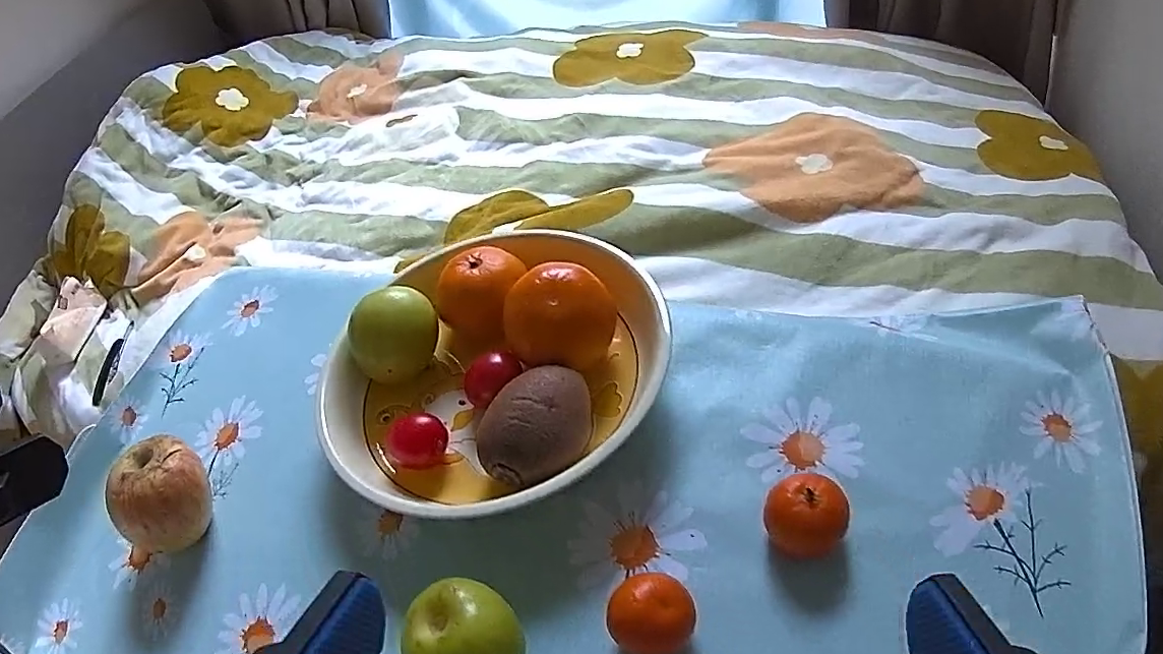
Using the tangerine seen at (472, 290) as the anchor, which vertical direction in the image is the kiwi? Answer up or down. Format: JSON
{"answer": "down"}
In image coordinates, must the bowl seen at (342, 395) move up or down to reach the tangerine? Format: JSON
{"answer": "up"}
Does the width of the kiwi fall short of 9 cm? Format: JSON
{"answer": true}
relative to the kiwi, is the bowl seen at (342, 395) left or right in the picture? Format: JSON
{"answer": "left"}
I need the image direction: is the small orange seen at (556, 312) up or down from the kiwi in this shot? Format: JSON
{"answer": "up"}
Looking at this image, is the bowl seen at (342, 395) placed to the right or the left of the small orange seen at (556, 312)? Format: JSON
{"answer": "left"}
